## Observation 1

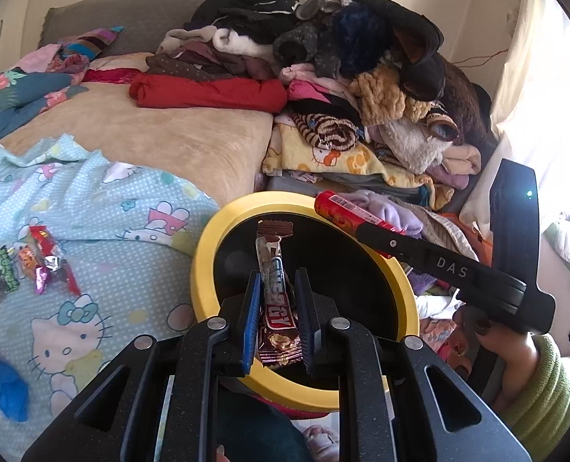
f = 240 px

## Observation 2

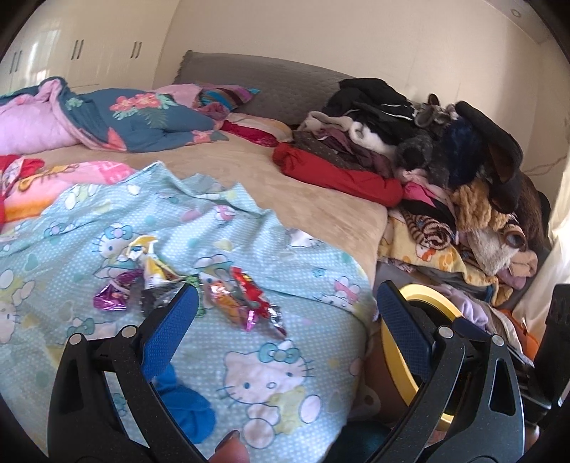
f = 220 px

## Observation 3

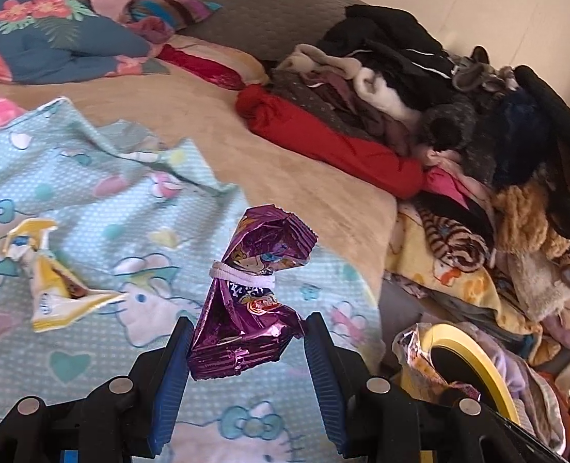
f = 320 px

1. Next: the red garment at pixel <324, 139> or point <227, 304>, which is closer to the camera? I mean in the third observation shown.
Point <227, 304>
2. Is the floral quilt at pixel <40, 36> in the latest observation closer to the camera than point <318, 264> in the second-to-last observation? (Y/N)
N
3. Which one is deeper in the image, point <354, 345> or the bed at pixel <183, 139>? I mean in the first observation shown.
The bed at pixel <183, 139>
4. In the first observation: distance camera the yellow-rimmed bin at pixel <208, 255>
About 20.4 cm
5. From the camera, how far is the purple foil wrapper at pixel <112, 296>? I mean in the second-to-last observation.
About 18.6 cm
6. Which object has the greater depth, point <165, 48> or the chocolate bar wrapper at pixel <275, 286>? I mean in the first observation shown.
Point <165, 48>
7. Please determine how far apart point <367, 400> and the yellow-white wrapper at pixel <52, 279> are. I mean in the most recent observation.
About 20.8 cm
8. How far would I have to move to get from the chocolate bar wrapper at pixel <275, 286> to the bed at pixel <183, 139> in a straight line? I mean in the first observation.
About 45.4 cm
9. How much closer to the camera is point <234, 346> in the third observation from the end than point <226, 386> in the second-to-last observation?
9.7 cm
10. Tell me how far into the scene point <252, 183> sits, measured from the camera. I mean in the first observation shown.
About 66.9 cm
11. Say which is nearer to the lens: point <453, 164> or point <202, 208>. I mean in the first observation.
Point <202, 208>
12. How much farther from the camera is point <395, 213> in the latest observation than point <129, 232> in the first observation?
62.3 cm
